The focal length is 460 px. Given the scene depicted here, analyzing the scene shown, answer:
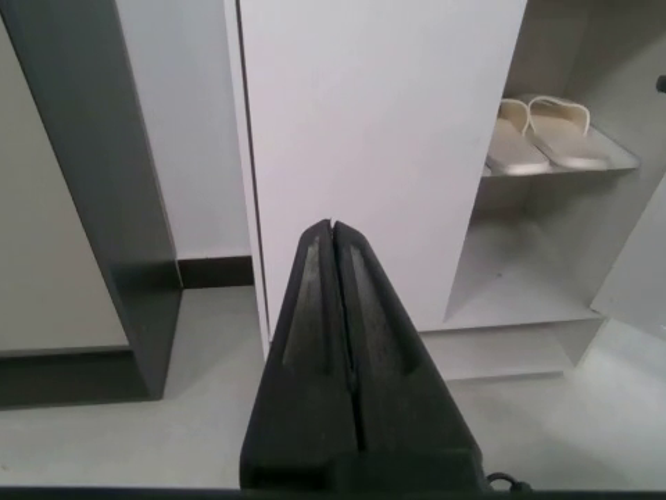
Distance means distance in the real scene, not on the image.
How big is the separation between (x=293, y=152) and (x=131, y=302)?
31.0 centimetres

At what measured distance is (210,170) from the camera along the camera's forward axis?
0.746m

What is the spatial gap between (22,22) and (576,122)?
62.8 centimetres

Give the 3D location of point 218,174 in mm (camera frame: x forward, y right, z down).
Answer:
(752, -193, -127)

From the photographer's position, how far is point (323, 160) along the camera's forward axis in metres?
0.467

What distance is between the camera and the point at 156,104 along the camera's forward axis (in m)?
0.667

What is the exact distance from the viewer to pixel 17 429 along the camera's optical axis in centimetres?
63.2

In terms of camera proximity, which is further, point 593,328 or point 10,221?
point 593,328

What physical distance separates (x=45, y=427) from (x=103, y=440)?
0.320 ft

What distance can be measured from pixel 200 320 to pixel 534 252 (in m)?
0.577

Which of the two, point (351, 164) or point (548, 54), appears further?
point (548, 54)

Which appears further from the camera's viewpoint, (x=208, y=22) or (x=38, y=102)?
(x=208, y=22)

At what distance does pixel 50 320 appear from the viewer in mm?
553

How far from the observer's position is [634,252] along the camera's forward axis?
597 millimetres

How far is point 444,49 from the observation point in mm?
409

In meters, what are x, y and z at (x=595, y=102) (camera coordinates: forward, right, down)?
(0.644, 0.353, -0.200)

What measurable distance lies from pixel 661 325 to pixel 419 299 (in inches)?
12.38

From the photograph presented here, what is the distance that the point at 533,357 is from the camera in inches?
29.76

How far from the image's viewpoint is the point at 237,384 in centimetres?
71.1

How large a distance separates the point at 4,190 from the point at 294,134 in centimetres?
30.3

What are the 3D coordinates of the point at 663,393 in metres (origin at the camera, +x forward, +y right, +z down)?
(0.743, 0.513, 0.224)
